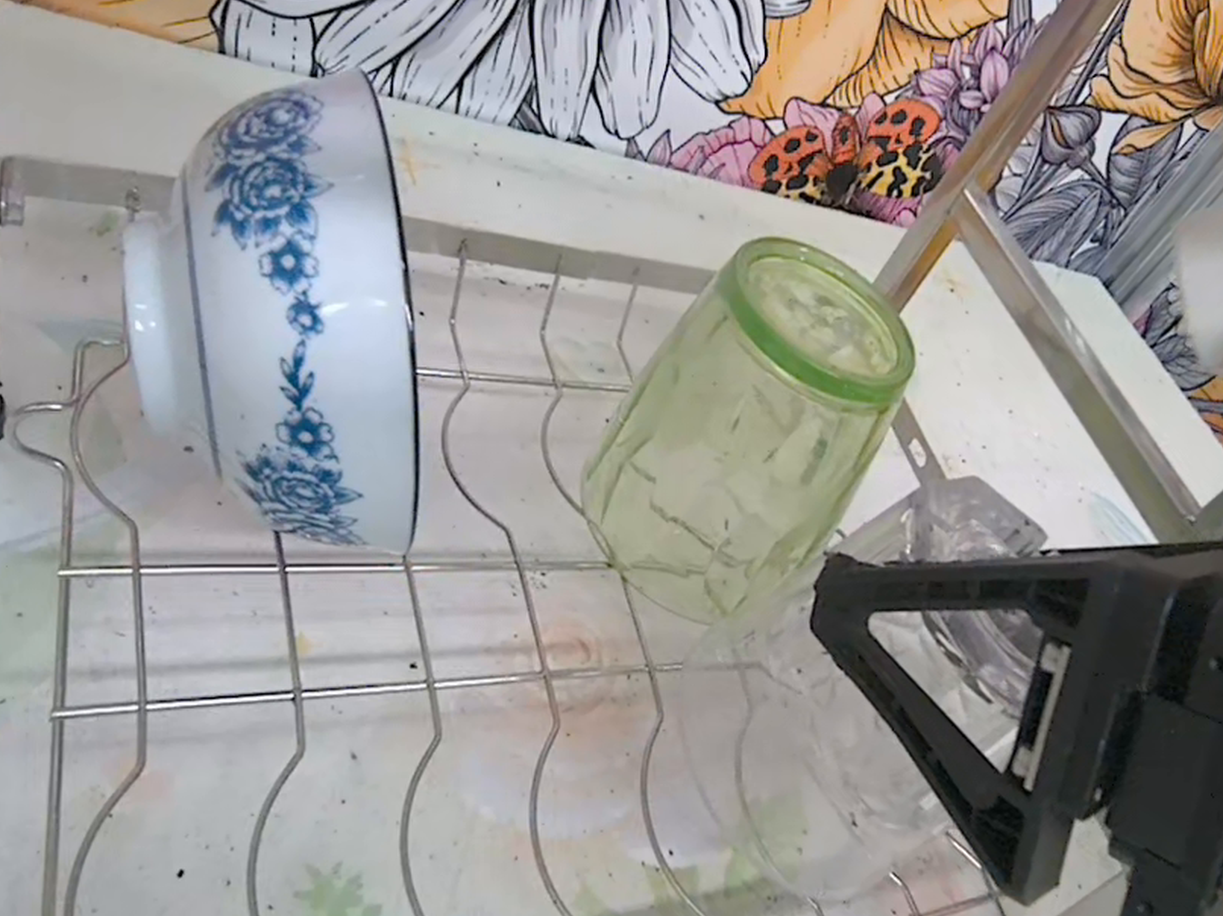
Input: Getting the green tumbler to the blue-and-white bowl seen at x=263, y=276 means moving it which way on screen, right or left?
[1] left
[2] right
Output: [1]
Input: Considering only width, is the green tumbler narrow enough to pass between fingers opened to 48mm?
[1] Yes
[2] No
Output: [2]
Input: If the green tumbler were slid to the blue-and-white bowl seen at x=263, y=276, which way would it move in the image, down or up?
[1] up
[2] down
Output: [1]
